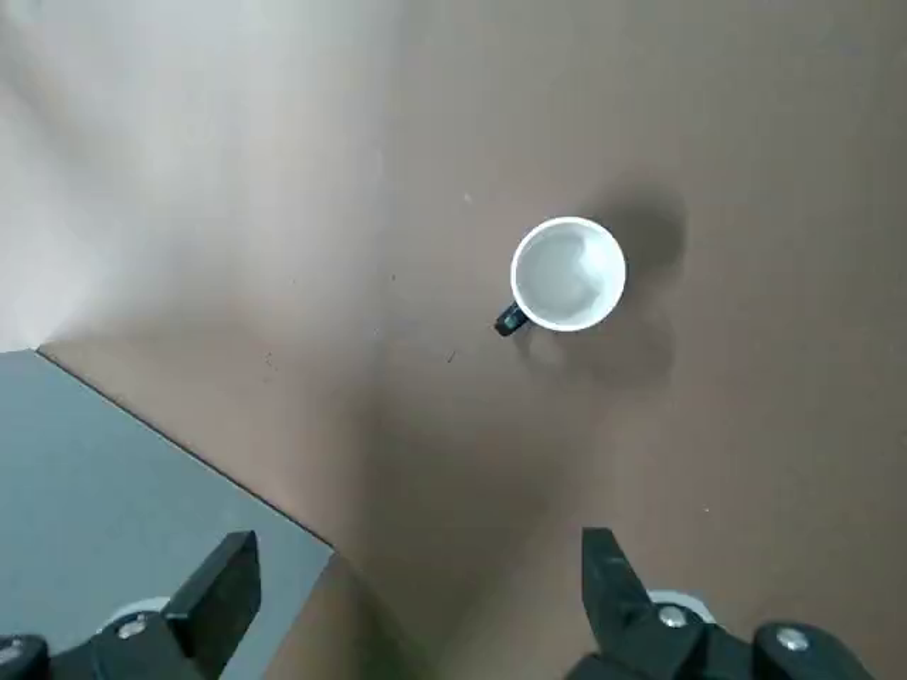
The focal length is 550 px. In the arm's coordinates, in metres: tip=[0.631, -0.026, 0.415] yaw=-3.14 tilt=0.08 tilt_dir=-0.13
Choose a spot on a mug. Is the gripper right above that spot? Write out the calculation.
Mug: at (569, 265)
Going straight down, the gripper lands at: (481, 354)
Gap right in the picture ≈ 0.087 m
Gap up in the picture ≈ 0.088 m
Picture right, in the arm's axes = (cos(yaw), sin(yaw)) = (cos(-3.14), sin(-3.14)) = (-1.000, -0.002)
Picture up, in the arm's axes = (-sin(yaw), cos(yaw)) = (0.002, -1.000)
Move = gap right × picture right + gap up × picture up = 0.087 × (-1.000, -0.002) + 0.088 × (0.002, -1.000) = (-0.087, -0.088) m
Target = tip + move = (0.631, -0.026) + (-0.087, -0.088) = (0.544, -0.114) m
Length of the move = √((-0.087)² + (-0.088)²) = 0.124 m
Lined up (within 0.02 m)? 0.124 ≥ 0.02, so no
